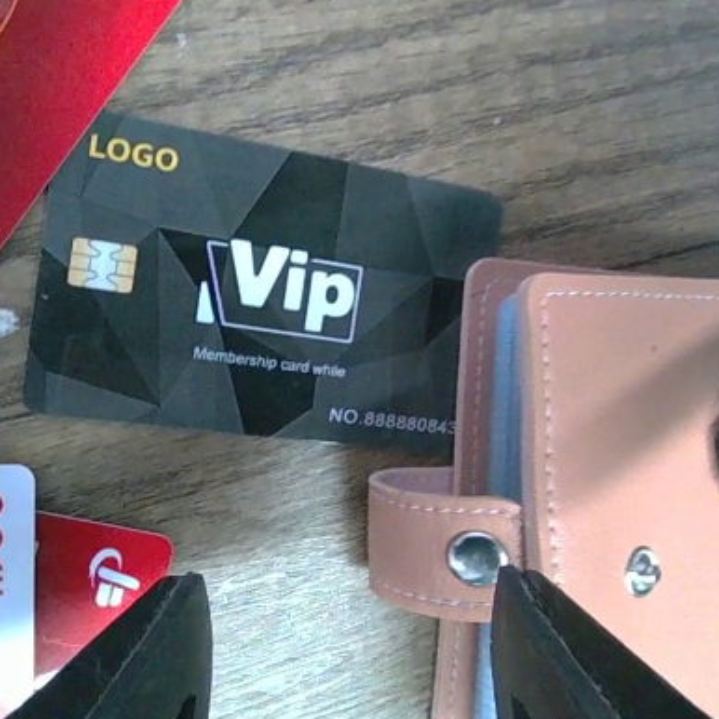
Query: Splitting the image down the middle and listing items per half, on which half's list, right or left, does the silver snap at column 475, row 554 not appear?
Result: Left.
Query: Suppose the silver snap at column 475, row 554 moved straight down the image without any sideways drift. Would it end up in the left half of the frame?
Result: No.
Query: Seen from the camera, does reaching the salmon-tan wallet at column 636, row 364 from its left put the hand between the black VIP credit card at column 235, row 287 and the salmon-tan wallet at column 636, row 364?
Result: Yes.
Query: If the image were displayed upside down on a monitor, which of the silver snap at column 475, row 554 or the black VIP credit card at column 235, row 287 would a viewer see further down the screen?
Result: The black VIP credit card.
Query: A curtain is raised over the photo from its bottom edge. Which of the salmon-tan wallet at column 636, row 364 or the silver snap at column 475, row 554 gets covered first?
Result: The silver snap.
